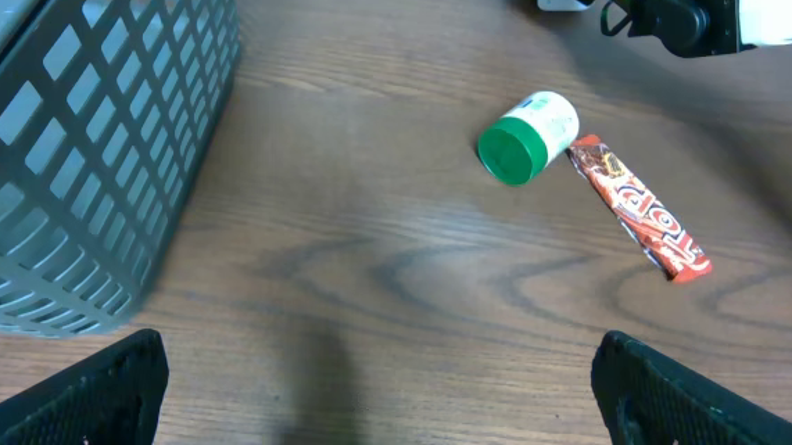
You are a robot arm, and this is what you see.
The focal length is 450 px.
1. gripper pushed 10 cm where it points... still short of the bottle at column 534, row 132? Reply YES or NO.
YES
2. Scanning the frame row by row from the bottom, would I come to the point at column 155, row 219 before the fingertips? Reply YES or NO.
NO
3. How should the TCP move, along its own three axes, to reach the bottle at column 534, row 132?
Right by 15 cm, down by 6 cm, forward by 33 cm
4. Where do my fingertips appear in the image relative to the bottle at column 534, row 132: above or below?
Below
